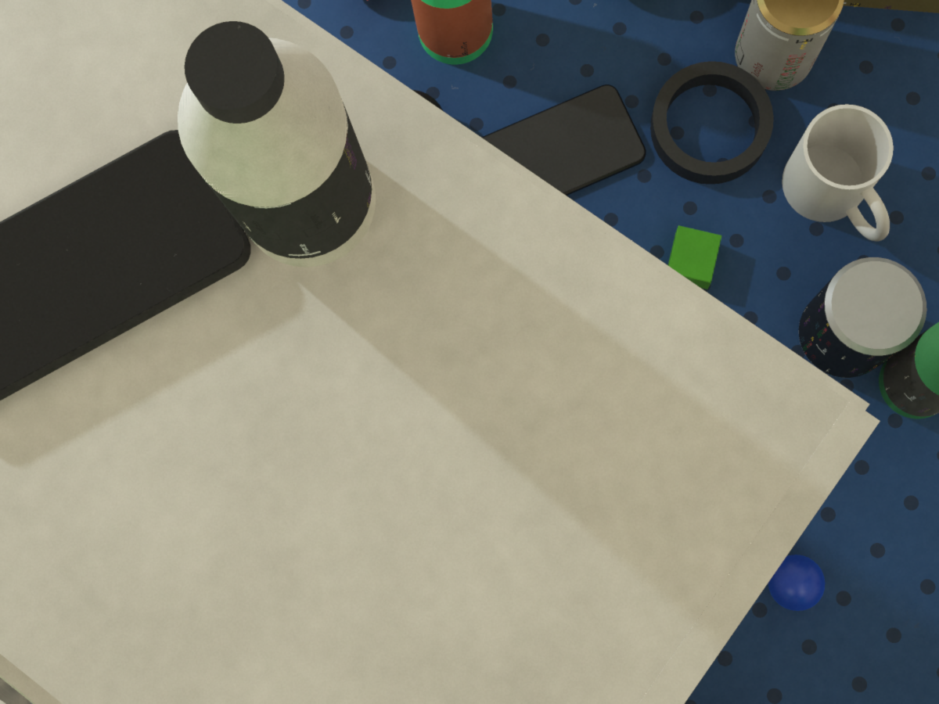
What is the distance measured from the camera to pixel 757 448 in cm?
55.7

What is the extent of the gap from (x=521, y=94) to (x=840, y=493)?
0.421 meters

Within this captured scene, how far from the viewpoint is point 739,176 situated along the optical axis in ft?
3.720

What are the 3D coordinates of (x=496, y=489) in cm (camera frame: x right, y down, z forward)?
(1.1, 5.6, 55.9)

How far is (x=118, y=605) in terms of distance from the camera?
0.558m

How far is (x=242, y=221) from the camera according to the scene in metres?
0.528

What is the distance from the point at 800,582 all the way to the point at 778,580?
0.017 metres

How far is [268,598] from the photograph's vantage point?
0.556 metres

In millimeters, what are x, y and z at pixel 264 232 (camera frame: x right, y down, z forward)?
(-79, -46, 529)

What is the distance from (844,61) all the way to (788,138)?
0.083m

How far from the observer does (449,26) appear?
3.565 ft

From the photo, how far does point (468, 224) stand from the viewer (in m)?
0.580

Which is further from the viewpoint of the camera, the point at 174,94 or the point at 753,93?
the point at 753,93

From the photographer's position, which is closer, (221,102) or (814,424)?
(221,102)

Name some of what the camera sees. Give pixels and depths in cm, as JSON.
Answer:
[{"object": "can", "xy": [862, 317], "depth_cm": 99.8}]

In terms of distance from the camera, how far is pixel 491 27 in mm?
1153

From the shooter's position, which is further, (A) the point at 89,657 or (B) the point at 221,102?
(A) the point at 89,657

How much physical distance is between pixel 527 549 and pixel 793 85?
2.307 feet
